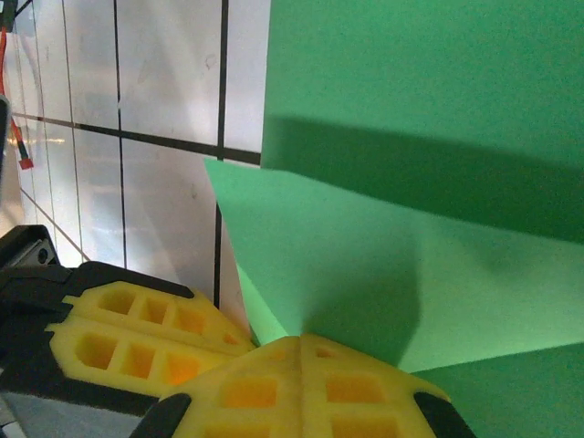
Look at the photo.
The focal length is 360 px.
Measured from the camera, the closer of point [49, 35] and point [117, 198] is point [117, 198].
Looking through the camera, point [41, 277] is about 11.3 cm away.
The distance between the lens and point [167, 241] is 16.7 cm.
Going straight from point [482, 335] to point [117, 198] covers 20.4 cm.
